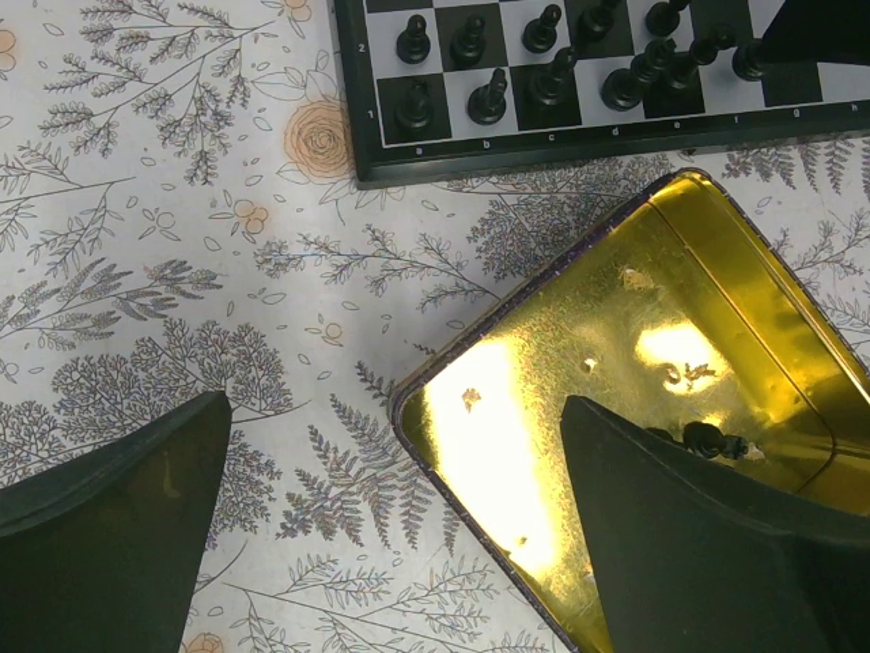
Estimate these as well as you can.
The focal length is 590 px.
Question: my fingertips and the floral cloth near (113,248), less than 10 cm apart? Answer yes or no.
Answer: No

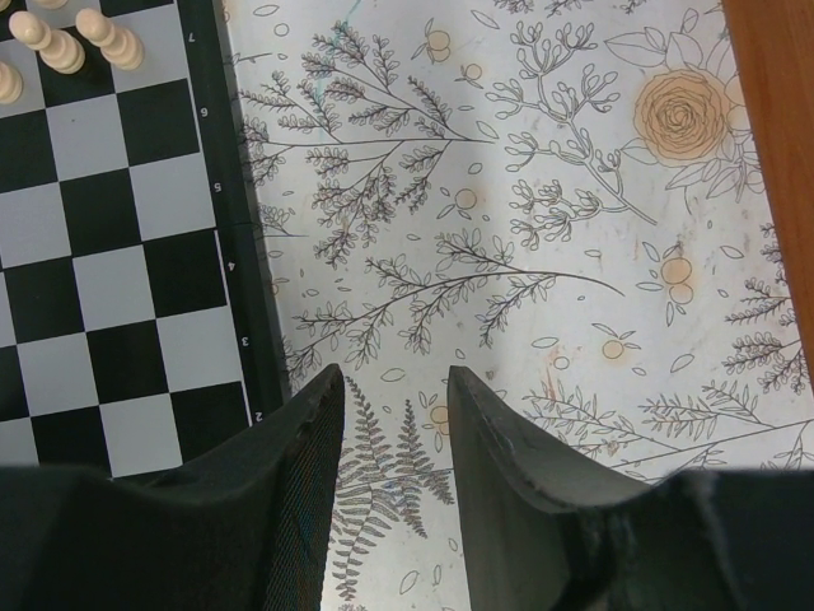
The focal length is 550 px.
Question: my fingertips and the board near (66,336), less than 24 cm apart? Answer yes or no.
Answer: Yes

